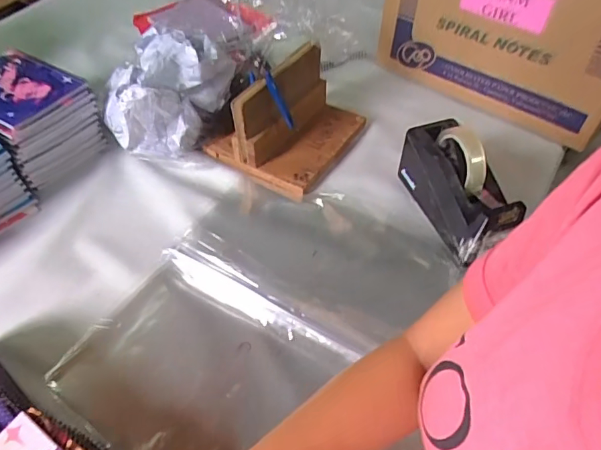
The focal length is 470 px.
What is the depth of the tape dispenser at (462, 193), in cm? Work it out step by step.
Endpoints: (412, 127), (495, 244)
Physical size ~ 20.1 cm
Size in pixels = sqrt((495 - 412)**2 + (244 - 127)**2) = 143 px
Distance from the camera = focal length * physical size / size in pixels = 470 * 20.1 / 143 = 66.1 cm
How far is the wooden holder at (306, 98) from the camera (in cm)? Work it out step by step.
Endpoints: (318, 44), (213, 159)
Physical size ~ 25.0 cm
Size in pixels = sqrt((318 - 213)**2 + (159 - 44)**2) = 156 px
Distance from the camera = focal length * physical size / size in pixels = 470 * 25.0 / 156 = 75.3 cm
